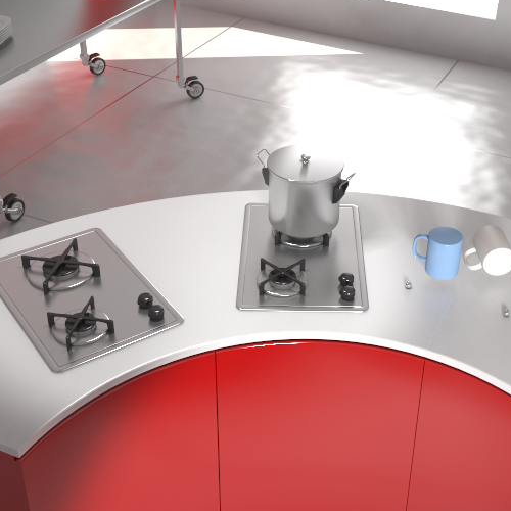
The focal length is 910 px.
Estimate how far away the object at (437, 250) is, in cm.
214.1
